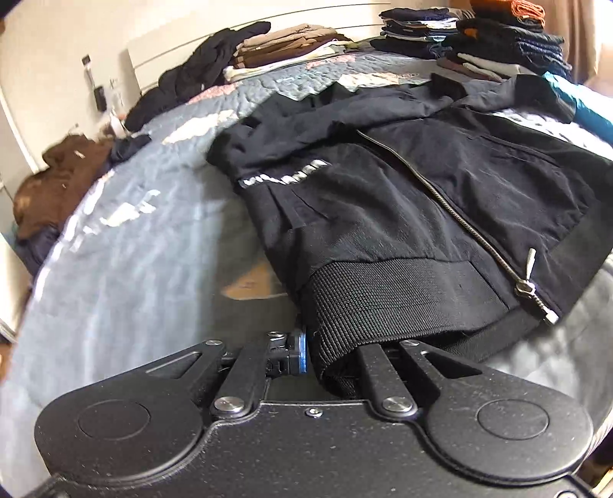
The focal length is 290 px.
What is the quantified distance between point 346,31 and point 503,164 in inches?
64.88

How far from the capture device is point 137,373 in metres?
0.067

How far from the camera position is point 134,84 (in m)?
1.278

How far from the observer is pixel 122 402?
2.08 inches

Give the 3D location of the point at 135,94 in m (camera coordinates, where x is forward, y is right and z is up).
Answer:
(1.323, -1.101, 0.980)

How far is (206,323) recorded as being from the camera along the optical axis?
235mm

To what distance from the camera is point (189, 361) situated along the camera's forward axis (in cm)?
8.4

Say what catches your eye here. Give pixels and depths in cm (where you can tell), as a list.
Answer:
- black jacket (402, 214): 22.2 cm
- zipper (452, 214): 24.5 cm
- white lettered strip (296, 176): 34.0 cm
- brown garment (57, 184)
- grey bedspread (114, 268): 32.2 cm

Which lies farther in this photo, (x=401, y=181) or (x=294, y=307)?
(x=401, y=181)

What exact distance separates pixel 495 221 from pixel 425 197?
0.075 meters

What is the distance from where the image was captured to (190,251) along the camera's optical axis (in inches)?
12.25

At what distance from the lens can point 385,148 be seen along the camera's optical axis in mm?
354

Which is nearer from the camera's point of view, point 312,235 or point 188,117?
point 312,235

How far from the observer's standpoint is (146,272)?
0.301m

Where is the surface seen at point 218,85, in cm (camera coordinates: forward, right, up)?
(111.5, -44.4, 77.8)

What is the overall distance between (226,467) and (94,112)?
6.845ft

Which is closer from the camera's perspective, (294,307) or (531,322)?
(531,322)

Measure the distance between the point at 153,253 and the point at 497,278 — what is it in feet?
1.201
